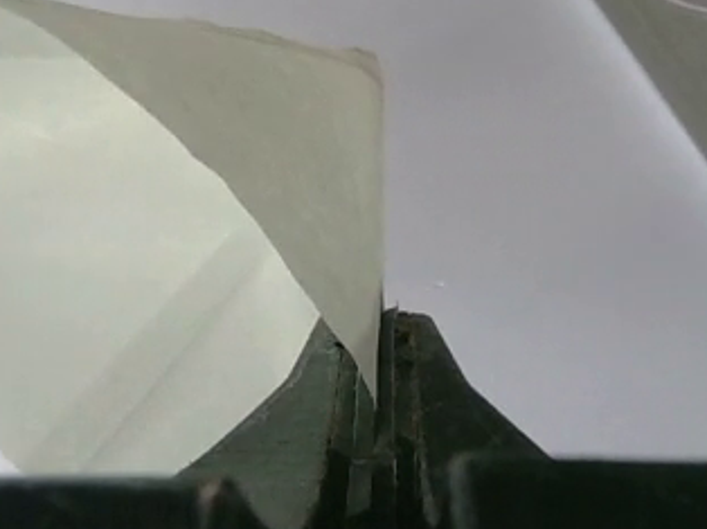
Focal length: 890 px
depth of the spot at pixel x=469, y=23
71.6cm, roughly.
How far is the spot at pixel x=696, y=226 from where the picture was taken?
The camera is 72.2cm from the spot at pixel x=696, y=226.
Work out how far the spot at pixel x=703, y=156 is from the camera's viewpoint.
Its depth is about 69.3cm.
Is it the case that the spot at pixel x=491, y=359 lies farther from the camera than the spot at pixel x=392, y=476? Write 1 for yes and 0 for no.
1
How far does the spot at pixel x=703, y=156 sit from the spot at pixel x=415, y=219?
Somewhere around 23.8cm.
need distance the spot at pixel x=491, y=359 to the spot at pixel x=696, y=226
Roughly 20.6cm in a straight line.
